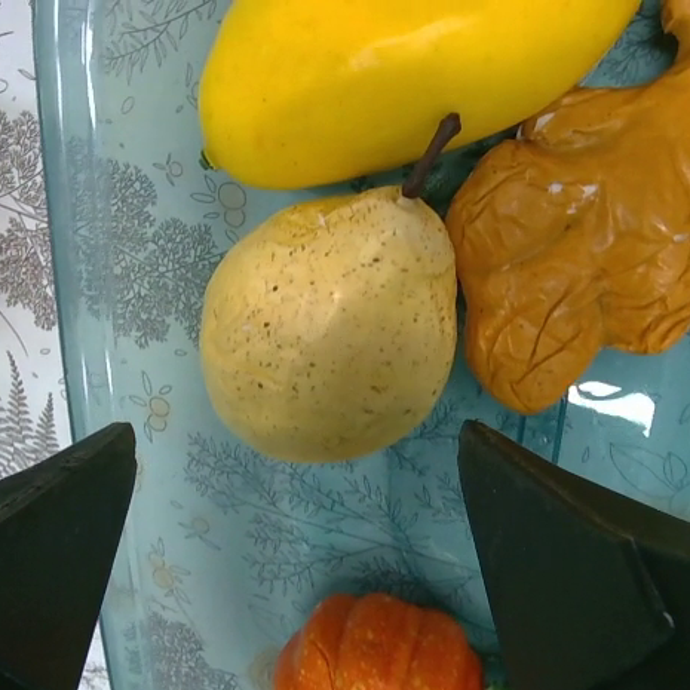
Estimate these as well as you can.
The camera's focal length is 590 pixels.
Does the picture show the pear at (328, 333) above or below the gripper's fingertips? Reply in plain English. In the picture, the pear at (328, 333) is above the gripper's fingertips.
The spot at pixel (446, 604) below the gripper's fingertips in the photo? Yes.
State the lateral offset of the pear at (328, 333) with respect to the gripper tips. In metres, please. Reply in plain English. Roughly 0.008 metres to the right for the pear at (328, 333).
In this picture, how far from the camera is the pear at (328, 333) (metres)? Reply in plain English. It's 0.138 metres away.
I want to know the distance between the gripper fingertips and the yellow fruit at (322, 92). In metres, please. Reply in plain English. Roughly 0.083 metres.
